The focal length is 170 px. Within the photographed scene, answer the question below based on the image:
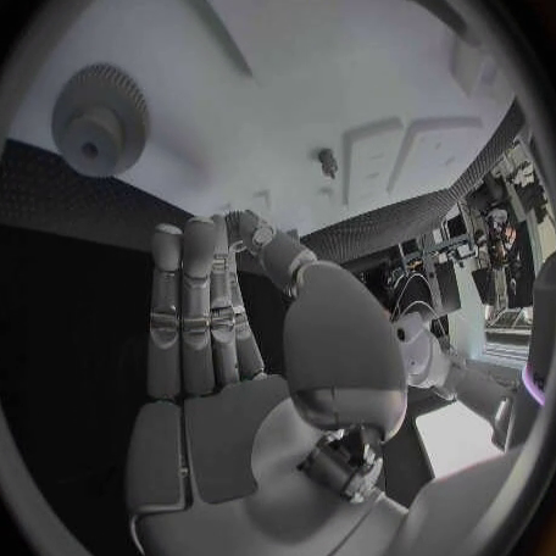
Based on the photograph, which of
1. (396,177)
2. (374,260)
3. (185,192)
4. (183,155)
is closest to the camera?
(183,155)

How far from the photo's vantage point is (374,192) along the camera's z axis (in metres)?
0.188

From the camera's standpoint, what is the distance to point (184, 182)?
11.5 centimetres

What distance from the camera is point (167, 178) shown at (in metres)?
0.104

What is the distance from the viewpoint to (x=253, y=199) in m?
0.166

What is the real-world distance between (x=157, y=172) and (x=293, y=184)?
12.6 centimetres

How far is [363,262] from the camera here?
143.1 centimetres

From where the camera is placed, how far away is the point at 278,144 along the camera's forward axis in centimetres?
11.0

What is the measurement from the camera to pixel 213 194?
0.142 metres

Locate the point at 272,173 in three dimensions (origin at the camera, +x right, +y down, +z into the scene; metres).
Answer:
(-0.004, -0.076, 0.138)

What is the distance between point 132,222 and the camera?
130 millimetres

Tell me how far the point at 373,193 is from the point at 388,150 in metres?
0.077

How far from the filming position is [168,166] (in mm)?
94

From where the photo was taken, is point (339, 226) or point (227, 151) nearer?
point (227, 151)

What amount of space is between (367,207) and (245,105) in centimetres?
22.9

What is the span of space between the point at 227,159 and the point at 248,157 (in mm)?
16

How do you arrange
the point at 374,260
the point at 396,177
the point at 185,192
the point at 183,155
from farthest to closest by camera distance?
the point at 374,260, the point at 396,177, the point at 185,192, the point at 183,155

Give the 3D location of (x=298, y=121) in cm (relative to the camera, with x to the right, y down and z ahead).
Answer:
(1.5, -8.6, 9.4)

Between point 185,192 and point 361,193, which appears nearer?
point 185,192

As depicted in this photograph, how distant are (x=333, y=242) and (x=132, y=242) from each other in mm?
396

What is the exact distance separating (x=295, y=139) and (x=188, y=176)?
8.8cm

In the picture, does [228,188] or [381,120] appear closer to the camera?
[381,120]

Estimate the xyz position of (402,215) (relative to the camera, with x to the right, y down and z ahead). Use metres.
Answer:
(0.277, -0.111, 0.295)
